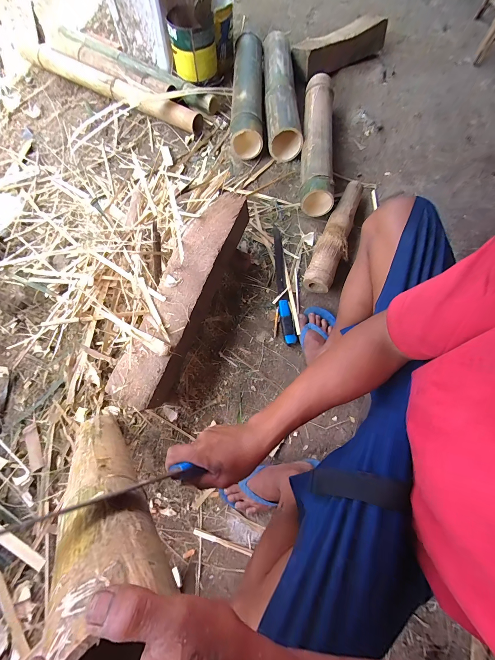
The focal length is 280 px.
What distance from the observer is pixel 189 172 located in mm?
1030

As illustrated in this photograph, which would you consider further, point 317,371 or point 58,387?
point 58,387

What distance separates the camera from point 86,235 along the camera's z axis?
812mm

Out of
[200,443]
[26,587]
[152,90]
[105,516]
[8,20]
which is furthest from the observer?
[8,20]

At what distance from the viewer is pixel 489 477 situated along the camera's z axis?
0.780 feet

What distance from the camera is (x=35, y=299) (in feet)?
2.671

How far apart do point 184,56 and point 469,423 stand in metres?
1.485

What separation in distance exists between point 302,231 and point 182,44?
2.906 ft

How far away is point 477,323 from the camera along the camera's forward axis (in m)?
0.238

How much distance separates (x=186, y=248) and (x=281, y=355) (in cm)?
38.8

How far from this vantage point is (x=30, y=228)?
0.908 meters

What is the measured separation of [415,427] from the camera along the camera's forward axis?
0.318 m

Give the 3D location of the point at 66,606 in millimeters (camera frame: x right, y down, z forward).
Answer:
(-126, 193, 192)

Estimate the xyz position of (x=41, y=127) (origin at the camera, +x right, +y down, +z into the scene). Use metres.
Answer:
(-0.821, -0.808, 1.099)

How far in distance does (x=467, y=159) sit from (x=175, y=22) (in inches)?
47.89

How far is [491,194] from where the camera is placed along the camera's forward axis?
1018 millimetres

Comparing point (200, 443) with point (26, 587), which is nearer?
point (200, 443)

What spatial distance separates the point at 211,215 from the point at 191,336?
327 millimetres

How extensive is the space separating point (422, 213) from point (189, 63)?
120.1 centimetres

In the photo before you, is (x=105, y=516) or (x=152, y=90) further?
(x=152, y=90)

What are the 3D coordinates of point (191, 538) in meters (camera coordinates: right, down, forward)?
(-0.134, 0.500, 0.661)

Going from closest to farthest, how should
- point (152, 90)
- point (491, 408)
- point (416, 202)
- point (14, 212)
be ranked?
1. point (491, 408)
2. point (416, 202)
3. point (14, 212)
4. point (152, 90)

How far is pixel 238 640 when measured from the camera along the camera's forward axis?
18.0 cm
